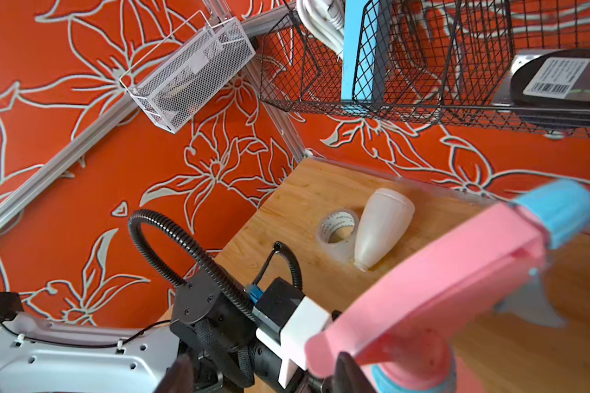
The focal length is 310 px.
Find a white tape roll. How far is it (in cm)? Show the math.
Position in the image: (343, 218)
Opposite edges: (333, 258), (340, 209)
Size in pixels = sqrt((340 - 333)**2 + (258 - 209)**2) = 49 px
True size ~ 10.2 cm
Distance from the camera = focal length * true size / size in pixels = 310 * 10.2 / 49 = 64.5 cm
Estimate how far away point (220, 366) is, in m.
0.288
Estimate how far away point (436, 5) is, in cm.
41.0
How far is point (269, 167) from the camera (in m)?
0.969
